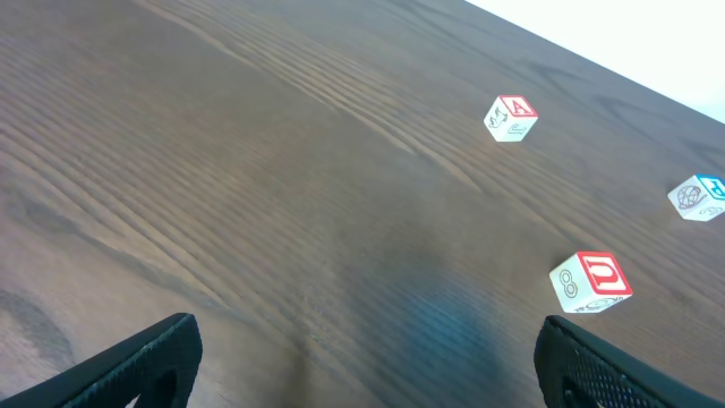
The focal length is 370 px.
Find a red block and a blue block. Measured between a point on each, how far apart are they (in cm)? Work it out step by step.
Red block: pixel (589, 281), depth ≈ 22.9 cm
Blue block: pixel (700, 195), depth ≈ 32.2 cm
Offset across the image ≈ 16.6 cm
Depth offset = 32.2 − 22.9 = 9.3 cm
Total distance = √(offset across the image² + depth offset²) = √(16.6² + 9.3²) = 19.0 cm
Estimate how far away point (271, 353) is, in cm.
18.8
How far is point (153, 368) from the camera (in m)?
0.076
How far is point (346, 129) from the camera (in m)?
0.303
